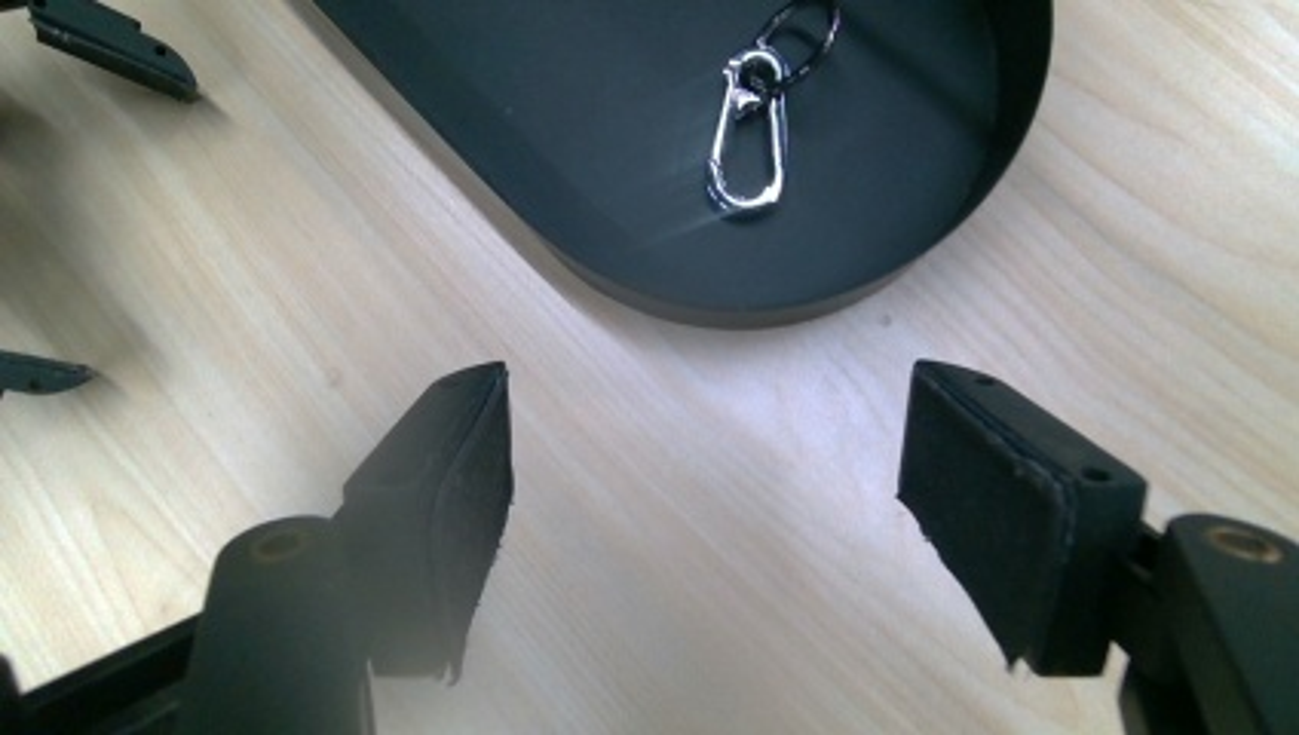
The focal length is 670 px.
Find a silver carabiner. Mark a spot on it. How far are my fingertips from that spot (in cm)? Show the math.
Where the fingertips would meet: at (701, 405), depth ≈ 11.2 cm
Silver carabiner: at (742, 102), depth ≈ 19.5 cm
Forward = object depth − fingertip depth = 19.5 − 11.2 = 8.3 cm
Right of the fingertips ≈ 1.9 cm
Down from the fingertips ≈ -8.4 cm
Straight-line distance = √(forward² + right² + down²) = √(8.3² + 1.9² + (-8.4)²) = 12.0 cm
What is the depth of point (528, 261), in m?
0.199
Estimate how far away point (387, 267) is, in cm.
20.3
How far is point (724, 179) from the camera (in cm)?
19.6
